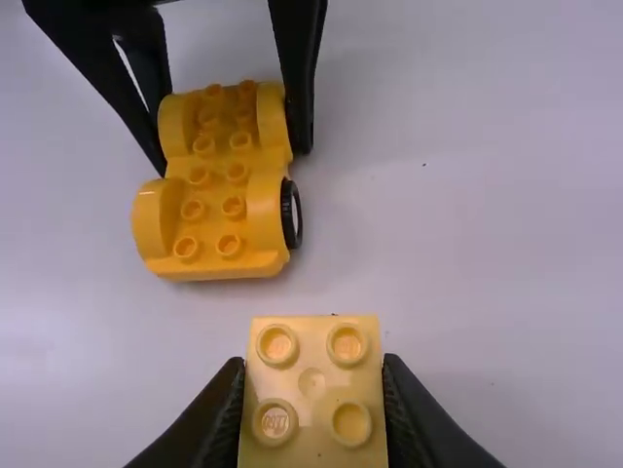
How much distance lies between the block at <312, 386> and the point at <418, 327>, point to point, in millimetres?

59 millimetres

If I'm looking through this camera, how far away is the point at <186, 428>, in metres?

0.061 metres

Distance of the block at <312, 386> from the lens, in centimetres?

8.6 centimetres

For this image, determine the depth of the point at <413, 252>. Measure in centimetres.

14.6 centimetres

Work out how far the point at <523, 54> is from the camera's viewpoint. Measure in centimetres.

18.5 centimetres

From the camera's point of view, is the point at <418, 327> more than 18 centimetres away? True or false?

false

